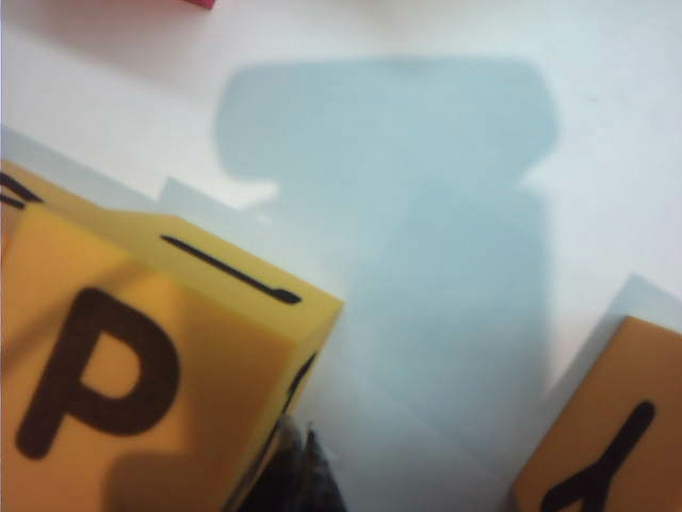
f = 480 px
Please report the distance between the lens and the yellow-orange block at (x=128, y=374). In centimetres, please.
7.7
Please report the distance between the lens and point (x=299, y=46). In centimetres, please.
12.2
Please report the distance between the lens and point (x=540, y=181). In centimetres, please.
11.5
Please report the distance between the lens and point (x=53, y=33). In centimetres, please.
13.1
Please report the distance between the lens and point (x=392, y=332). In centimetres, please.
12.1
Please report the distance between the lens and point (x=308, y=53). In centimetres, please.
12.2
